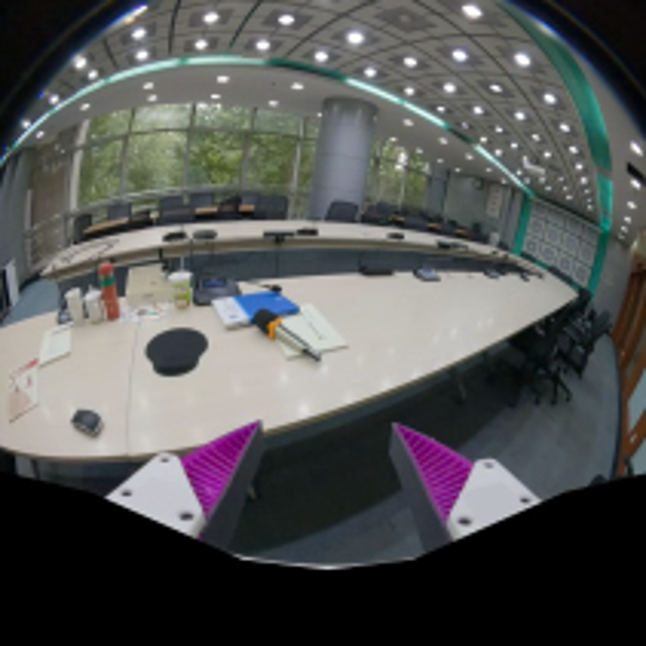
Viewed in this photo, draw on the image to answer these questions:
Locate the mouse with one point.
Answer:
(87, 424)

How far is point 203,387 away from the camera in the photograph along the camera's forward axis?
2.057 feet

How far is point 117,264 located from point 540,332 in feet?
11.03

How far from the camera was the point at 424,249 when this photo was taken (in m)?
3.11

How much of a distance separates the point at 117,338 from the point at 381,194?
7641 mm

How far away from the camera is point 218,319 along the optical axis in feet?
3.03

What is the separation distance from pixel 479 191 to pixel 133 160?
1051.4 centimetres

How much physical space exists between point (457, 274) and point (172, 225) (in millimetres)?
2954

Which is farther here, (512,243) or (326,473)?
(512,243)

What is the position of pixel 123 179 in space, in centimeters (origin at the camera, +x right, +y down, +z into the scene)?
(-396.1, -286.5, 351.9)

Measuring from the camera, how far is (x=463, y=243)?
384.6 centimetres

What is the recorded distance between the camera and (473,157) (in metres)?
5.44

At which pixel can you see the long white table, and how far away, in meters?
(414, 329), 1.056 meters

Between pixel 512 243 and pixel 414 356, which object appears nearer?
pixel 414 356

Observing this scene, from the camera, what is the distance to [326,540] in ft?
2.94

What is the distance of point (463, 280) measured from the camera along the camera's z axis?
1.93m

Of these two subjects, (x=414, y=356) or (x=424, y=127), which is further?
(x=424, y=127)

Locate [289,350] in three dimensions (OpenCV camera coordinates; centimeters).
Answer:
(-10.3, 8.3, 81.0)

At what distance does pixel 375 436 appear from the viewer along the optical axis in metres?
1.48
